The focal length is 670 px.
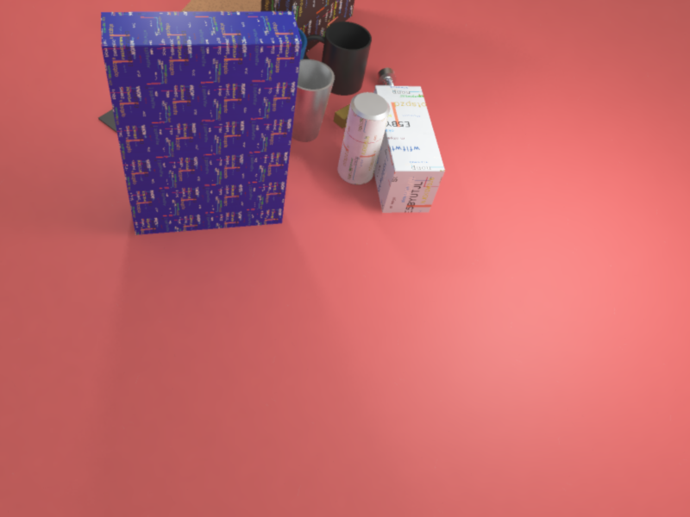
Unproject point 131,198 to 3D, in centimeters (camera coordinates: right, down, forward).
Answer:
(-25.8, -7.2, 80.4)

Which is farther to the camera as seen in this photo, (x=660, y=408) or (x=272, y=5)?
(x=272, y=5)

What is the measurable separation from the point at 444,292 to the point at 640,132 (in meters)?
0.52

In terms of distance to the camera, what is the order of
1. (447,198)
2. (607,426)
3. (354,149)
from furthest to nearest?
(447,198), (354,149), (607,426)

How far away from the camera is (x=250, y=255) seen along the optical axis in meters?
0.87

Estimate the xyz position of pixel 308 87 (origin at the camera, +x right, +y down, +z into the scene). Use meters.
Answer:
(-0.054, -0.252, 0.982)

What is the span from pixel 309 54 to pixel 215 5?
18.2 centimetres

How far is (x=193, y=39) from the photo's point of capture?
65.0cm

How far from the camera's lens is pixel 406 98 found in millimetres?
960

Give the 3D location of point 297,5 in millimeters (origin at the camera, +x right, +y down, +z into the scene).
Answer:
(-72, -386, 1015)

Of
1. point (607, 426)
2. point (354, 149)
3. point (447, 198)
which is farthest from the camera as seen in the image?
point (447, 198)

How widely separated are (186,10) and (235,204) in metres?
0.45

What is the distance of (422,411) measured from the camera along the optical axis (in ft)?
2.55

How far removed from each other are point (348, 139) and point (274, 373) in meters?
0.34

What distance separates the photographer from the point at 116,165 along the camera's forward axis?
3.035ft

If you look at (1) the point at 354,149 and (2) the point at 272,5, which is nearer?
(1) the point at 354,149

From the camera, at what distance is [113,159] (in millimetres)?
931

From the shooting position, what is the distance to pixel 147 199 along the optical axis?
81.1cm

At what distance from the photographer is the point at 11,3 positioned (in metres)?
1.09

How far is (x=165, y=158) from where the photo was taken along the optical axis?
0.76m

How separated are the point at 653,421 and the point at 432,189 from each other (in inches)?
15.92

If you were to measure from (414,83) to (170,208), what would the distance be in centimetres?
50.0

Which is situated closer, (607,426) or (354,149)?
(607,426)
